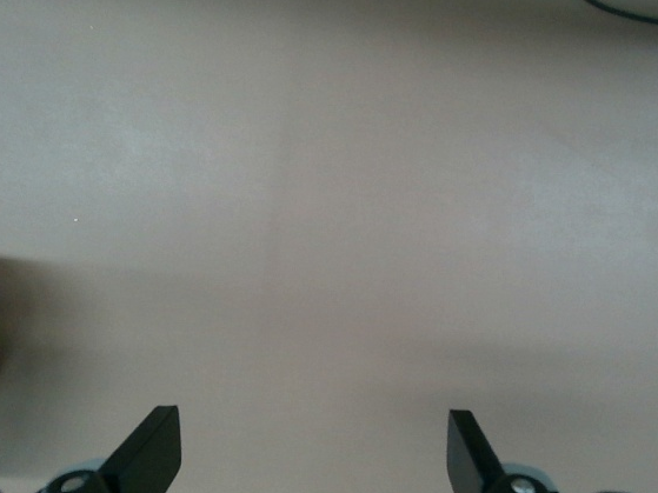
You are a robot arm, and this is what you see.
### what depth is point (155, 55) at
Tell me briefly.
In camera coordinates, point (155, 55) has a depth of 53.3 cm.

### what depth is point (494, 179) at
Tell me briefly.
In camera coordinates, point (494, 179) has a depth of 54.3 cm.

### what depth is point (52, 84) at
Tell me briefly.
In camera coordinates, point (52, 84) has a depth of 53.3 cm.

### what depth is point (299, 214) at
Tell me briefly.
In camera coordinates, point (299, 214) has a depth of 54.1 cm.

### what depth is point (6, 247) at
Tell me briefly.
In camera coordinates, point (6, 247) has a depth of 53.8 cm.

